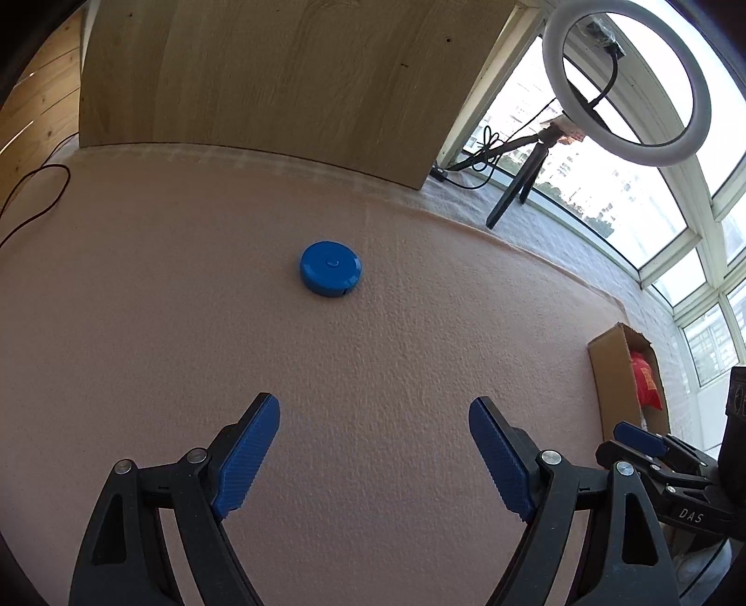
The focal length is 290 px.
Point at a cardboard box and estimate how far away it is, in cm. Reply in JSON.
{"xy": [610, 350], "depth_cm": 28.8}
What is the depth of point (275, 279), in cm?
21.4
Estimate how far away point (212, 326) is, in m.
0.18
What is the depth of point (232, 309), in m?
0.19
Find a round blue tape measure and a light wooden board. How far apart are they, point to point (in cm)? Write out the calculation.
Round blue tape measure: pixel (330, 268), depth ≈ 22.2 cm
Light wooden board: pixel (358, 85), depth ≈ 24.2 cm
Difference across the image ≈ 22.2 cm
Depth difference = 24.2 − 22.2 = 2.0 cm
Distance = √(difference across the image² + depth difference²) = √(22.2² + 2.0²) = 22.3 cm
